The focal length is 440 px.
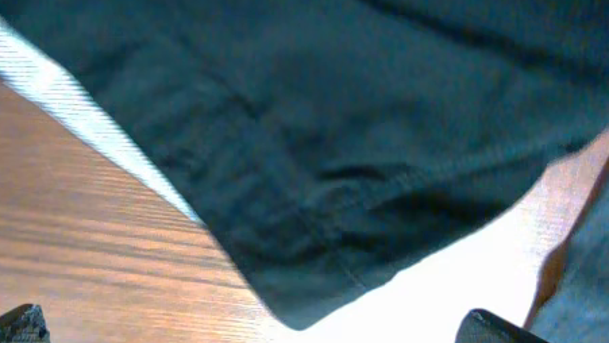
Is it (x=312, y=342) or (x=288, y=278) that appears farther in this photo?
(x=312, y=342)

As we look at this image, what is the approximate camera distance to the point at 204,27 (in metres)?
0.184

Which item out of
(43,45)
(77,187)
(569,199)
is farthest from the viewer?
(569,199)

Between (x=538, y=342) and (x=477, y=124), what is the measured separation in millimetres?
139

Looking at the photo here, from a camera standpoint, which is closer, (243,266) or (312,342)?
(243,266)

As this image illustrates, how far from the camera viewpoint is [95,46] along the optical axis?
0.181m

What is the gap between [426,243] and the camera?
211 mm

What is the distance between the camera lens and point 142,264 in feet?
0.705

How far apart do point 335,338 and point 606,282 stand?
0.135 meters

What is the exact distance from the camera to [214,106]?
19.4 cm

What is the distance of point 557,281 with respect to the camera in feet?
0.769

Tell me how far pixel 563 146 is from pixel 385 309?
114 mm

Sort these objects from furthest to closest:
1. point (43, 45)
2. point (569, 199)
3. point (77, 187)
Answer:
point (569, 199) → point (77, 187) → point (43, 45)

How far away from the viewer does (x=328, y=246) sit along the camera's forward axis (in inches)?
8.17

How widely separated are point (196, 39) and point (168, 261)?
0.359 feet

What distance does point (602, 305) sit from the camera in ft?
0.769

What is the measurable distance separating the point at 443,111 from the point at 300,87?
0.064 m

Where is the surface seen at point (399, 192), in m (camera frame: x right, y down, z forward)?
(0.043, 0.010, 0.209)

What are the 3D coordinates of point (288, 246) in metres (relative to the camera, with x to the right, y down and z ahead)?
(-0.008, 0.035, 0.207)

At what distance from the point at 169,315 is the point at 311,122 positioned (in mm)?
126

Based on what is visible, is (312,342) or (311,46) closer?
(311,46)

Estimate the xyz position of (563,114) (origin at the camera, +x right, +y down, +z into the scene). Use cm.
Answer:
(11.3, -2.5, 20.6)

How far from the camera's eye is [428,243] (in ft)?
0.693
